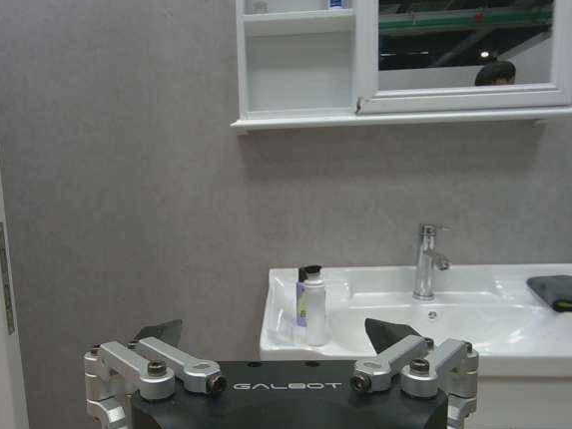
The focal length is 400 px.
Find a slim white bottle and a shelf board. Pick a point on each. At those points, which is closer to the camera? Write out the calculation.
Slim white bottle: at (313, 285), depth ~ 74.9 cm
Shelf board: at (337, 19), depth ~ 93.3 cm
Comparison: 74.9 < 93.3
Closer to the camera: slim white bottle
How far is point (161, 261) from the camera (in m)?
1.126
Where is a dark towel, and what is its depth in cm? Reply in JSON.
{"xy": [553, 288], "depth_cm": 91.7}
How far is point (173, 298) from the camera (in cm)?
113.9
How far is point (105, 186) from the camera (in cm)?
111.2
